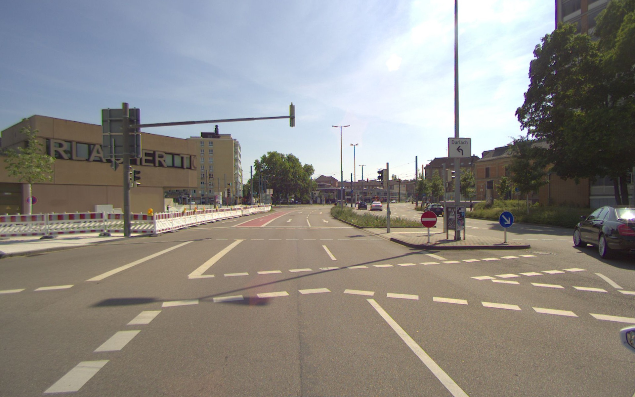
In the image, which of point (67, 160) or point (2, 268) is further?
point (67, 160)

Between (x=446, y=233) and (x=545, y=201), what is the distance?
39842mm

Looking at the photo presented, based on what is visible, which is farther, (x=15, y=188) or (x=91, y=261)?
(x=15, y=188)

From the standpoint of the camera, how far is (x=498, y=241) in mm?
11267

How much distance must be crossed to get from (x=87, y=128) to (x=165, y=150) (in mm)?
6713

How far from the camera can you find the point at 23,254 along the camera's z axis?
30.4ft

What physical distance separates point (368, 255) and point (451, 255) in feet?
7.88

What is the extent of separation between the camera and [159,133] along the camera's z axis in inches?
1193

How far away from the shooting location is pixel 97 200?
85.8ft

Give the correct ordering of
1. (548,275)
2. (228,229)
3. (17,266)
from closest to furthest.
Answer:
(548,275) < (17,266) < (228,229)

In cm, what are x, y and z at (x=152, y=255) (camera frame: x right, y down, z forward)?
(-441, 139, 859)

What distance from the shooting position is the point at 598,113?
76.0ft

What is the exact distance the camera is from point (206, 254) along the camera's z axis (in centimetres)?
860

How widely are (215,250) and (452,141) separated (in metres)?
9.41

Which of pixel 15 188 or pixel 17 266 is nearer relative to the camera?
pixel 17 266

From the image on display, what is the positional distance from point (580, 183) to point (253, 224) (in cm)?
4198

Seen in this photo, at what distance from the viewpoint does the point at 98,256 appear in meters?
8.41

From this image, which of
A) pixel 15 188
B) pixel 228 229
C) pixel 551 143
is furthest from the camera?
pixel 551 143

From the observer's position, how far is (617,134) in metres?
22.6

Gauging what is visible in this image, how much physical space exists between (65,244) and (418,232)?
45.8 ft

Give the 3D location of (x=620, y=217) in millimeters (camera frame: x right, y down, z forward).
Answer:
(7724, 411, 8363)

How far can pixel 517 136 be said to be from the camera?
87.2 ft

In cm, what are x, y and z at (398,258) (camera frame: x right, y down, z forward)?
(205, 145, 853)
